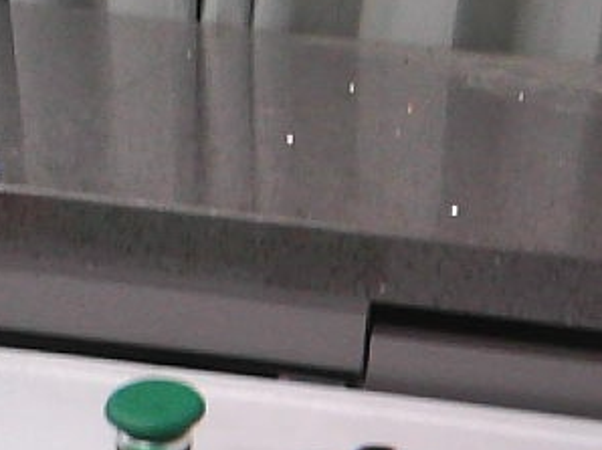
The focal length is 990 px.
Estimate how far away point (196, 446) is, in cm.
49.7
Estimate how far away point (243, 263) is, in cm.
53.3
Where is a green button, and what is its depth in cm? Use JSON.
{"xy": [152, 410], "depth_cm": 38.1}
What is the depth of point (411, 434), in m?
0.52
